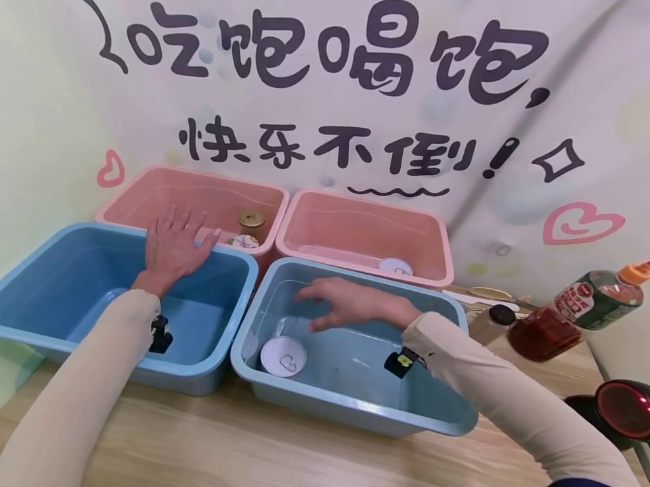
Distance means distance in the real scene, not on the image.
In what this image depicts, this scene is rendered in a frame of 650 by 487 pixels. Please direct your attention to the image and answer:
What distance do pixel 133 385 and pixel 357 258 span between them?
506 millimetres

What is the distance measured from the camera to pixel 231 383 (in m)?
0.56

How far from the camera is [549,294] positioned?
750 millimetres

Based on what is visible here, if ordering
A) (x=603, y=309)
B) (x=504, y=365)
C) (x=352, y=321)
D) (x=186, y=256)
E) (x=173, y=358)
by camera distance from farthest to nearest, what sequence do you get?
(x=173, y=358) → (x=603, y=309) → (x=186, y=256) → (x=352, y=321) → (x=504, y=365)

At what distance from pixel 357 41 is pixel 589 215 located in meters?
0.52

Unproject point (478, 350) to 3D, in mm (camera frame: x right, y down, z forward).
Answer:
(165, 128, 359)

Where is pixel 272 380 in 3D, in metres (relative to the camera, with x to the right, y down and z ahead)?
(-0.065, 0.187, 0.397)

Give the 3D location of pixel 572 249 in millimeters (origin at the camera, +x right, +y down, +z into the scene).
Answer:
(488, 14, 670)

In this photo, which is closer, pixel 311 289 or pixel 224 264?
pixel 311 289

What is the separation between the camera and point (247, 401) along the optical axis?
0.54m

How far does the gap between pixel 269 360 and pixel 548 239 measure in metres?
0.59

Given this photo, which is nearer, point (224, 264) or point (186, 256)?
point (186, 256)

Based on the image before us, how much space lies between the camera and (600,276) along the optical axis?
21.89 inches

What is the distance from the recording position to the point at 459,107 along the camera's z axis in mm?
528

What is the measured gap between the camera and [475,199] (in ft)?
2.12

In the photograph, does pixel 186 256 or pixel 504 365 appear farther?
pixel 186 256

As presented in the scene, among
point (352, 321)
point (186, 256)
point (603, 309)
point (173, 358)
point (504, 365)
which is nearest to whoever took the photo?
point (504, 365)

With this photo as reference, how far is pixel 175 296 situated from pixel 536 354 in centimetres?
73.4

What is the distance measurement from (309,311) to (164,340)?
285 millimetres

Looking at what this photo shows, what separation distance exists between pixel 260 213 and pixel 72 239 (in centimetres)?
32.3

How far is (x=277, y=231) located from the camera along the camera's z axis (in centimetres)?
60.0

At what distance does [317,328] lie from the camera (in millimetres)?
448

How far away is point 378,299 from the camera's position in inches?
16.12
